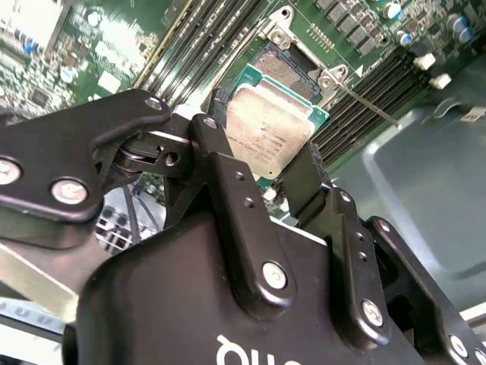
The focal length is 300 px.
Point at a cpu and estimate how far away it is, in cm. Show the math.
Location: (270, 133)
Endpoints: (227, 102), (300, 149)
Size in the image = √((300 − 227)² + (149 − 102)²) = 87 px
Real size ≈ 4.5 cm
Distance = focal length × real size ÷ size in the image = 300 × 4.5 ÷ 87 = 15.5 cm
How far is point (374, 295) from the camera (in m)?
0.08
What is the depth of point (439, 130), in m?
0.21
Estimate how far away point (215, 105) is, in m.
0.13
